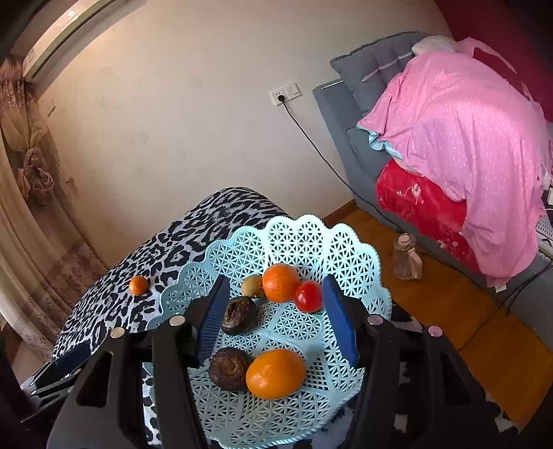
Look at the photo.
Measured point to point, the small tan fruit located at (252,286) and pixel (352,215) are 131.7 cm apart.
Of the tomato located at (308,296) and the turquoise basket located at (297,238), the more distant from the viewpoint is the turquoise basket.
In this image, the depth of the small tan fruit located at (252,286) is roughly 20.8 cm.
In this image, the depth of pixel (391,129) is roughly 84.3 cm.
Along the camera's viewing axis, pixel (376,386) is 4.4 cm out.
